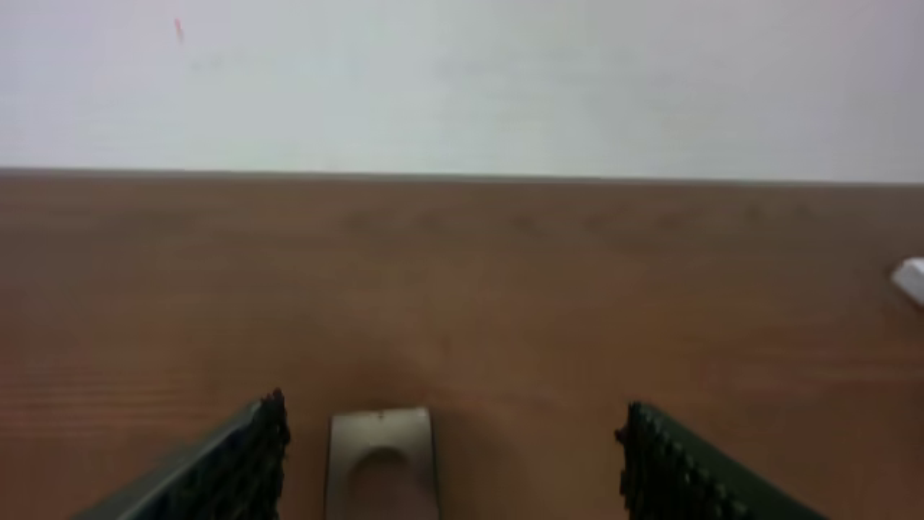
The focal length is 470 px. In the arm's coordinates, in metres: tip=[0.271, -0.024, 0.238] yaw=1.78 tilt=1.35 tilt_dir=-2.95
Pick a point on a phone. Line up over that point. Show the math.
Phone: pixel (380, 462)
Where the gripper would land: below the picture
Offset right in the picture: about -0.037 m
Offset up in the picture: about 0.117 m
Picture right, in the arm's axes = (cos(yaw), sin(yaw)) = (cos(1.78), sin(1.78)) = (-0.208, 0.978)
Picture up, in the arm's axes = (-sin(yaw), cos(yaw)) = (-0.978, -0.208)
Move = offset right * picture right + offset up * picture up = -0.037 * (-0.208, 0.978) + 0.117 * (-0.978, -0.208) = (-0.107, -0.061) m
New position = tip + move = (0.271, -0.024) + (-0.107, -0.061) = (0.164, -0.085) m
Distance to move = sqrt((-0.107)^2 + (-0.061)^2) = 0.123 m
Lined up already (within 0.02 m)? 0.123 >= 0.02, so no
